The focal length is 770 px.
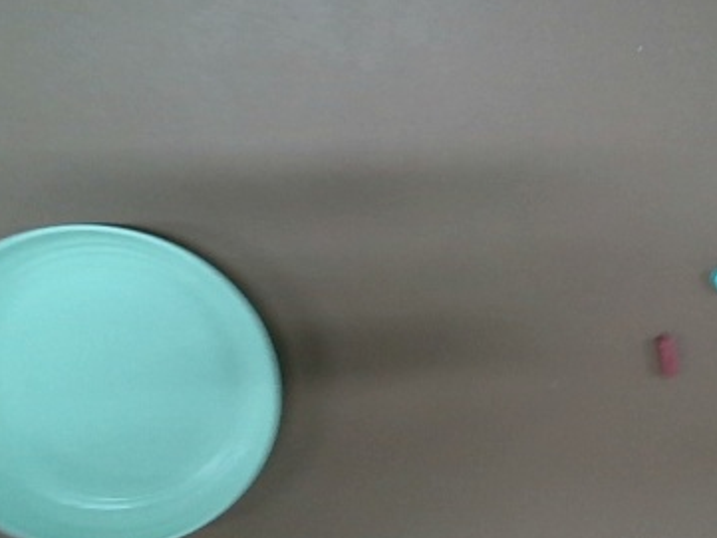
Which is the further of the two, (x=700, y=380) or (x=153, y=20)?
(x=700, y=380)

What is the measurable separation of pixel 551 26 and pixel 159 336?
0.944ft

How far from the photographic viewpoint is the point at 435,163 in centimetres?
44.9

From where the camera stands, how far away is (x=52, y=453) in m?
0.473

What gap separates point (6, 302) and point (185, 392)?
0.109 meters

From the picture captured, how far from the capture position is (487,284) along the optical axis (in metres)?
0.468

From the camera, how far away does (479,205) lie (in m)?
0.456

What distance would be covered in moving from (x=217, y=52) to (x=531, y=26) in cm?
17.6

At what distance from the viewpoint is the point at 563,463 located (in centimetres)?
49.8

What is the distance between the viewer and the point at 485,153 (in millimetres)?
449

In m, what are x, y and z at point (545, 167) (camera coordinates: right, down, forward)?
(0.112, -0.061, 0.452)

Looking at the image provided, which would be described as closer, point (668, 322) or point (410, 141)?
point (410, 141)

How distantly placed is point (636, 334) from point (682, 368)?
1.65 inches

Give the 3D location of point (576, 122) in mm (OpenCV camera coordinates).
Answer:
(130, -87, 446)

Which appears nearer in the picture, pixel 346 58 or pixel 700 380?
pixel 346 58

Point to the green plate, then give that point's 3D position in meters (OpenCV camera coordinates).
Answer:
[94,386], at (-0.152, 0.068, 0.466)

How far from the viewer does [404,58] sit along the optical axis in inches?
17.11

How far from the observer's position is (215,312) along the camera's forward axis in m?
0.453
